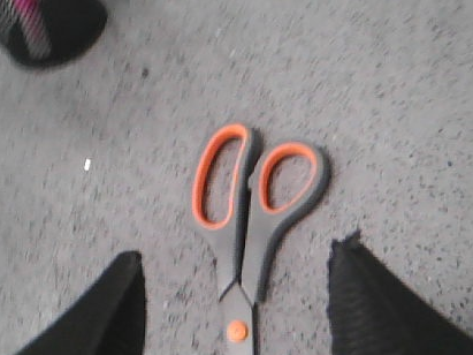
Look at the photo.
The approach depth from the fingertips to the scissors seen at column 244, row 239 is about 16.5 cm.
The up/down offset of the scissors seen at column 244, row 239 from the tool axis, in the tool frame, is 8.8 cm down.
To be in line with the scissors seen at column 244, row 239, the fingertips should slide 0.4 cm right.
